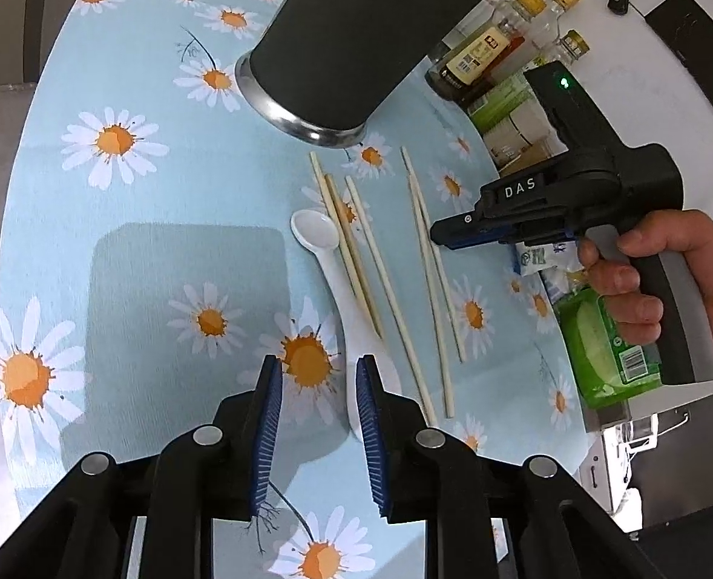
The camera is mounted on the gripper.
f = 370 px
- What distance is the white ceramic spoon at (344,318) from the camera at in cm?
- 20.3 centimetres
- Is the black utensil holder at (362,28) or is the spot at pixel (454,380) the farther one from the camera?
- the spot at pixel (454,380)
- In this image, which is closer: the daisy tablecloth at (138,258) or the spot at pixel (144,452)?
- the spot at pixel (144,452)
- The spot at pixel (557,207) or the spot at pixel (573,394): which one is farther away from the camera?
- the spot at pixel (573,394)
